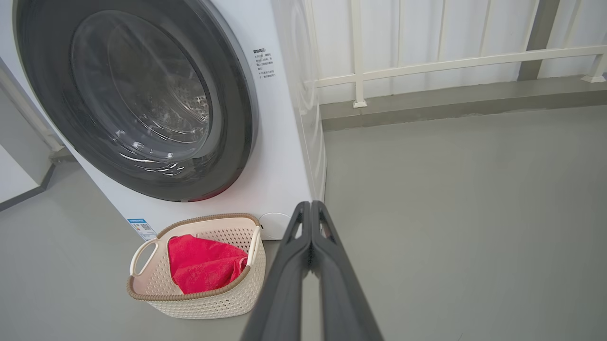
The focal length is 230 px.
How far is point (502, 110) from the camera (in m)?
1.091
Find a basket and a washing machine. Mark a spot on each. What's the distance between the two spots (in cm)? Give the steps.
Basket: pixel (233, 228), depth ≈ 63.8 cm
Washing machine: pixel (167, 82), depth ≈ 48.1 cm
Gap in the image plane ≈ 34.7 cm
Depth gap = 63.8 - 48.1 = 15.7 cm
Distance = √(gap in the image plane² + depth gap²) = √(34.7² + 15.7²) = 38.1 cm
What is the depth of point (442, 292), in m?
0.489
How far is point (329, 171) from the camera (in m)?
0.970
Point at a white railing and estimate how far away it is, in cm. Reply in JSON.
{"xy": [422, 67], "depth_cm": 117.3}
